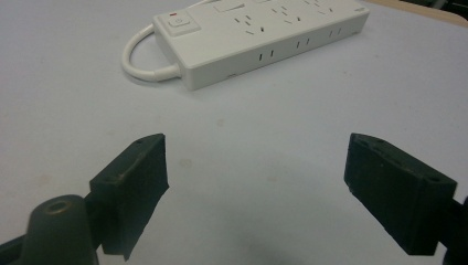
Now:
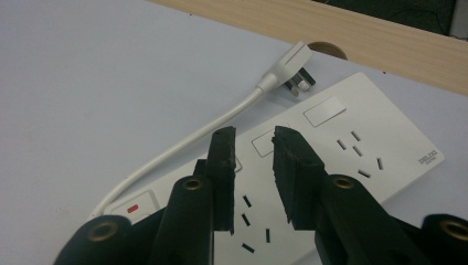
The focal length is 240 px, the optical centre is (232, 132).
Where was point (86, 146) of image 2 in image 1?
[131, 12]
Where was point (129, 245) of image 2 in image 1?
on the gripper
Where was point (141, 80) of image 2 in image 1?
out of view
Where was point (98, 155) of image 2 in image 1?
[141, 16]
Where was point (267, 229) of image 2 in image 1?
[261, 26]
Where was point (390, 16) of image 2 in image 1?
hidden
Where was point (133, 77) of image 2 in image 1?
out of view
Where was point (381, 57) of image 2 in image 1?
out of view
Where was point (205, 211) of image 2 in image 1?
on the gripper
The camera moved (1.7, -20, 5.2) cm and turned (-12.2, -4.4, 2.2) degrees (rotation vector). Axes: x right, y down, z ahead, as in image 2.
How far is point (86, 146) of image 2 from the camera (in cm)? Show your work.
Match in image 1: (131, 12)
Lens distortion: small
With the camera's turn undone = (131, 12) rotated by (12.2, 4.4, -2.2) degrees = (134, -51)
Shift in y = -51 - 146 = -197 px
Pixels from centre = -51 - 132 = -183 px
Depth = (focal length * move down - pixels from centre * move ahead) / shift = (240 * (-20) - (-183) * 5.2) / (-197) = (-4800 - (-951.6)) / (-197) = -3848.4 / (-197) = 19.5 cm
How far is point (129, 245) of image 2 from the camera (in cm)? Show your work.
Match in image 1: it moves with the camera, so can't triangulate
Depth by eye ≈ 5.8 cm
